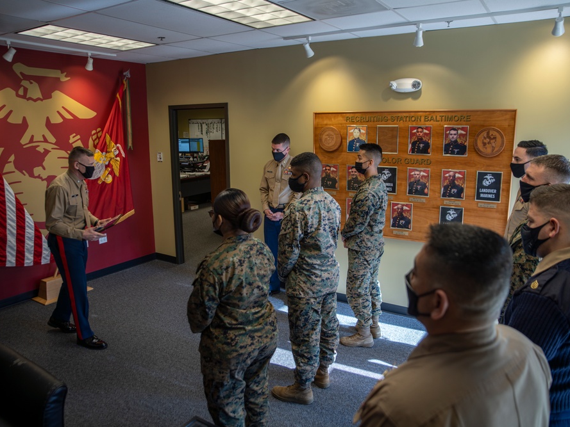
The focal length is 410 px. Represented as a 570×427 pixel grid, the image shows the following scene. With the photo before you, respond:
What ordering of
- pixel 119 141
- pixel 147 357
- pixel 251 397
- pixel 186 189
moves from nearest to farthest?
1. pixel 251 397
2. pixel 147 357
3. pixel 119 141
4. pixel 186 189

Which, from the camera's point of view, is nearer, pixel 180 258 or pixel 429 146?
pixel 429 146

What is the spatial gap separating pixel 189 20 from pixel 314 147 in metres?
1.78

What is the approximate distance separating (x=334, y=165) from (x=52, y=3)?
275 centimetres

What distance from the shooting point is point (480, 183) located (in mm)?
3645

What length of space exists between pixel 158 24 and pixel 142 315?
2.71 m

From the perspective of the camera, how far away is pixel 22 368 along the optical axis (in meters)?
2.05

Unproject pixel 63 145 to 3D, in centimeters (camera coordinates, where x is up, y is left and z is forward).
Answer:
(77, 251, 469)

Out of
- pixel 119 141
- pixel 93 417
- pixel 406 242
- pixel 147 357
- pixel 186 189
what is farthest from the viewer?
pixel 186 189

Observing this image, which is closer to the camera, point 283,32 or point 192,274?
point 283,32

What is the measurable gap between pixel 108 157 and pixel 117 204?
61cm

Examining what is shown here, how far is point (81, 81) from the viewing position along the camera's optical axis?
482cm

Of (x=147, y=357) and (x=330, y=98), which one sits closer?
(x=147, y=357)

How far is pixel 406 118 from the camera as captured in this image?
12.7 feet

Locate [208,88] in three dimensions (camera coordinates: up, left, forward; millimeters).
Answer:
(1537, 946, 5080)

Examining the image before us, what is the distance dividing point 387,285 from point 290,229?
2023mm

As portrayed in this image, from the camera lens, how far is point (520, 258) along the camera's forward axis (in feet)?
7.58

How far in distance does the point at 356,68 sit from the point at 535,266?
8.36 feet

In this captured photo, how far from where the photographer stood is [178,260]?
18.8 feet

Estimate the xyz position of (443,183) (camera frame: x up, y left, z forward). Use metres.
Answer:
(0.28, -1.46, 3.81)

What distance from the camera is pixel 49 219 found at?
11.0 ft

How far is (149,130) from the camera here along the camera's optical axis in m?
5.66

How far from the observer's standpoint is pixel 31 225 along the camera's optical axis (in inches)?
168
